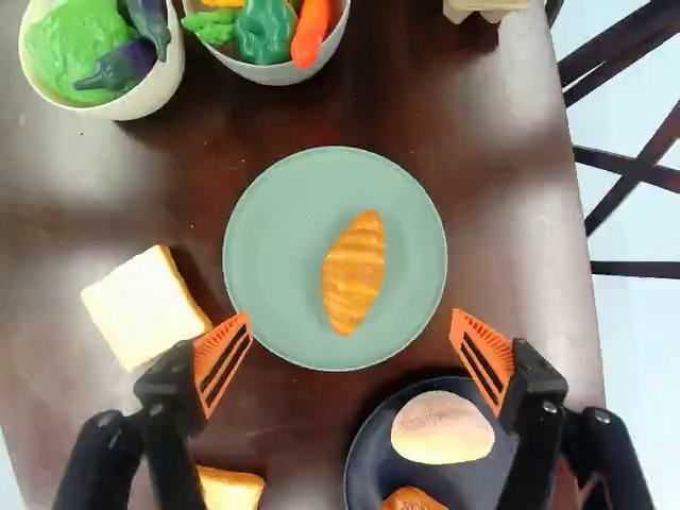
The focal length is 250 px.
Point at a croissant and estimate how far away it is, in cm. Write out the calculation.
Position in the image: (353, 268)
Opposite edges: (352, 219), (352, 330)
Size in the image = 330 - 219 = 111 px
Actual size ≈ 12.3 cm
Depth = focal length * actual size / size in the image = 250 * 12.3 / 111 = 27.7 cm
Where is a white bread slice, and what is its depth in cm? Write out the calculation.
Position in the image: (142, 308)
Opposite edges: (102, 333), (185, 285)
Size in the image = sqrt((185 - 102)^2 + (333 - 285)^2) = 96 px
Actual size ≈ 11.5 cm
Depth = focal length * actual size / size in the image = 250 * 11.5 / 96 = 29.9 cm
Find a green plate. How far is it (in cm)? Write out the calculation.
Position in the image: (287, 220)
Opposite edges: (223, 258), (446, 258)
Size in the image = 446 - 223 = 223 px
Actual size ≈ 25.7 cm
Depth = focal length * actual size / size in the image = 250 * 25.7 / 223 = 28.8 cm
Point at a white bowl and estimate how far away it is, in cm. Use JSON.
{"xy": [154, 90], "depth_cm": 25.5}
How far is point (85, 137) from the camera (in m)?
0.299
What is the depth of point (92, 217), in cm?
30.2
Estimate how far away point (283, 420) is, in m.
0.313
